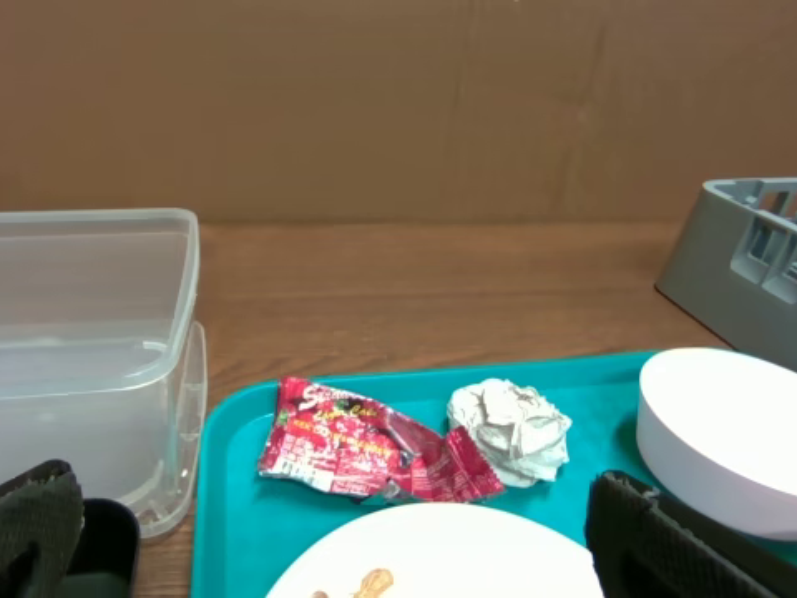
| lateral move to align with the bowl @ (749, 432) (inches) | right 9 |
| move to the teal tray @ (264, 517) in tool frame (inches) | left 1, down 6, forward 5 |
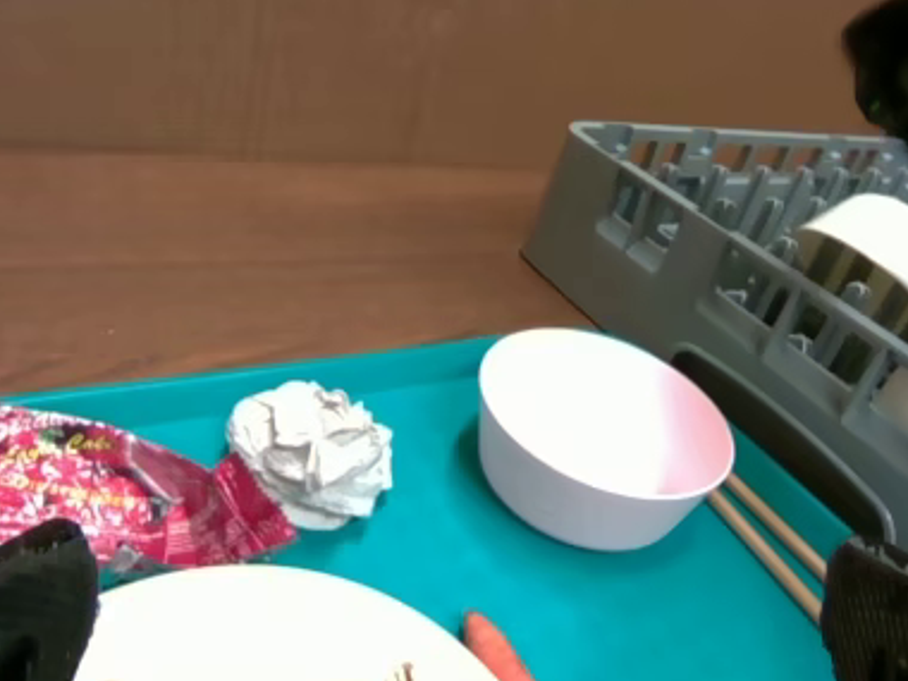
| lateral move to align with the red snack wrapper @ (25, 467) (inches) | left 6 |
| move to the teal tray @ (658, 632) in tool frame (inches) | right 3, down 7, forward 6 |
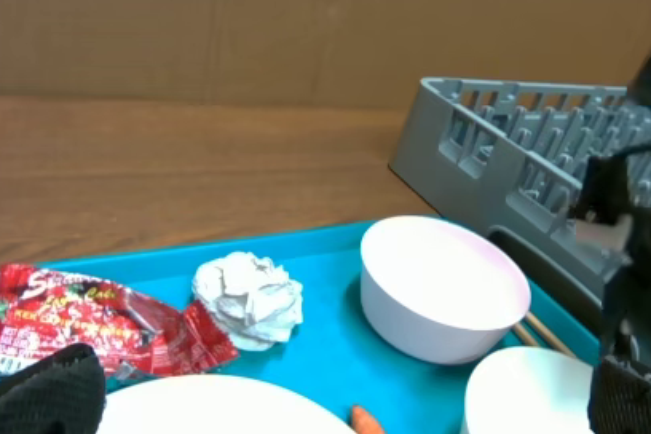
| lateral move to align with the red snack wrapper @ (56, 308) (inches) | left 6 |
